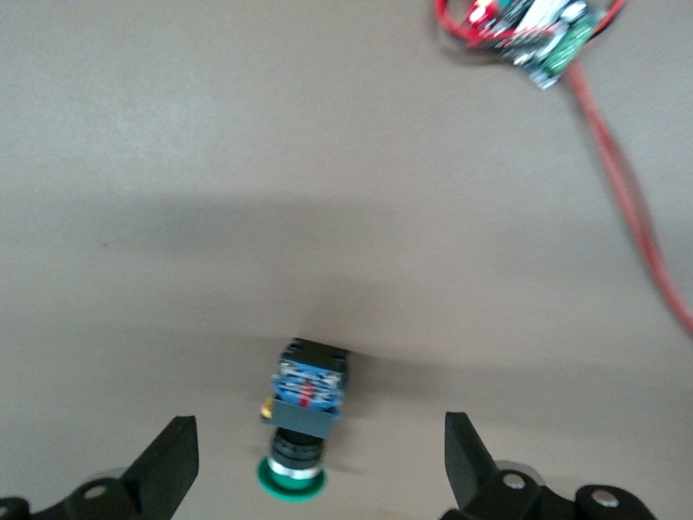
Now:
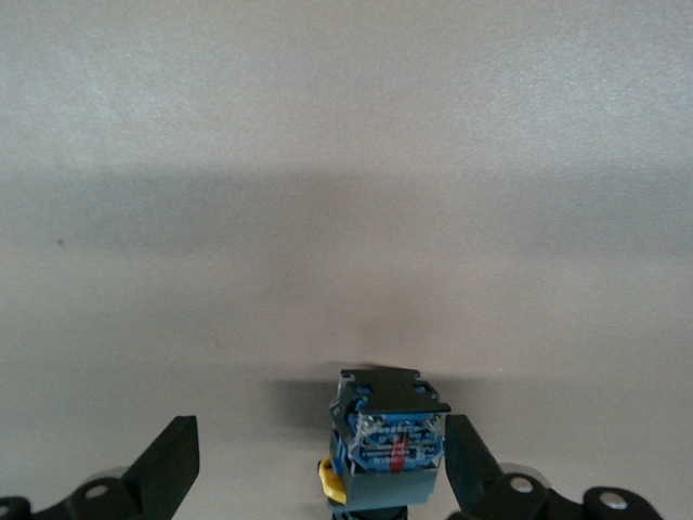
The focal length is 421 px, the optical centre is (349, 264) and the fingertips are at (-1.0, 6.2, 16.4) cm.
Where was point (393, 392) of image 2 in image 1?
[315, 353]
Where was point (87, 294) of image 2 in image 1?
[119, 282]
